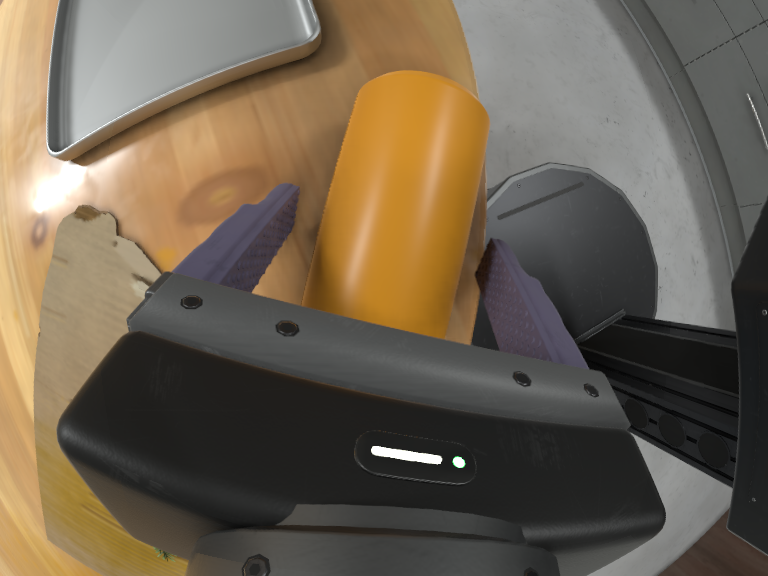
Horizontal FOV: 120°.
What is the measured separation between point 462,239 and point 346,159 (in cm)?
6.0

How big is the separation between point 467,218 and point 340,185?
0.055m

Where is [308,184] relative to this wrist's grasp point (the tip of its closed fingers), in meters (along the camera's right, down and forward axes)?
(-0.046, -0.029, 0.012)

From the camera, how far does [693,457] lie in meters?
0.361

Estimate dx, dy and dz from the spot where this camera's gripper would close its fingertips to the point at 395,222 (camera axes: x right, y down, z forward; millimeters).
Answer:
(0, 4, -49)

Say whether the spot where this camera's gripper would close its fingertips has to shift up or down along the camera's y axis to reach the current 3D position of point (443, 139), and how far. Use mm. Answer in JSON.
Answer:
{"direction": "up", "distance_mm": 31}

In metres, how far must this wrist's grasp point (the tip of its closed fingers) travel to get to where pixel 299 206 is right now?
0.055

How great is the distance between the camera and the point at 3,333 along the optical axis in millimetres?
173

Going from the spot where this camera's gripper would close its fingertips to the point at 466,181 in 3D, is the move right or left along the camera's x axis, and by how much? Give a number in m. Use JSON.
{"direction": "right", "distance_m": 0.030}

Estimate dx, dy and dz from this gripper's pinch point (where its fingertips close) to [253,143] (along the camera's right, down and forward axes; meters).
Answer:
(-0.079, -0.055, 0.008)

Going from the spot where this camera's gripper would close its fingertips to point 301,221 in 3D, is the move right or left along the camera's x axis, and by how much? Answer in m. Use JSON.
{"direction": "left", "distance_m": 0.049}

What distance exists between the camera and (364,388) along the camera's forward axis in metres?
0.062

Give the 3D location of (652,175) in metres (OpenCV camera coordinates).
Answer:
(0.979, -0.410, 1.040)

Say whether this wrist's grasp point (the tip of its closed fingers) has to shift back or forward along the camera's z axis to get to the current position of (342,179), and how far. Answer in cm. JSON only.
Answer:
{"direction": "back", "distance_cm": 3.7}

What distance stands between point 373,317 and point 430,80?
0.328 ft

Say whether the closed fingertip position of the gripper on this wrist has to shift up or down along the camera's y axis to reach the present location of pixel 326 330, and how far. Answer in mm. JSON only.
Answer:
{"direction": "down", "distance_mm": 37}

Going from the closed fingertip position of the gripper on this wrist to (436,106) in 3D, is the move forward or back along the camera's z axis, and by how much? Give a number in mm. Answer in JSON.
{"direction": "back", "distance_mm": 48}

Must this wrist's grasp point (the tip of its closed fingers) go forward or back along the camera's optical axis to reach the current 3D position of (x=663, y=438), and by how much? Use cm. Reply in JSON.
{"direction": "forward", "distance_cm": 23.9}

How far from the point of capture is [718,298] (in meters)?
1.102

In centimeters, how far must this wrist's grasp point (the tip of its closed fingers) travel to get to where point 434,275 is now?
5.1
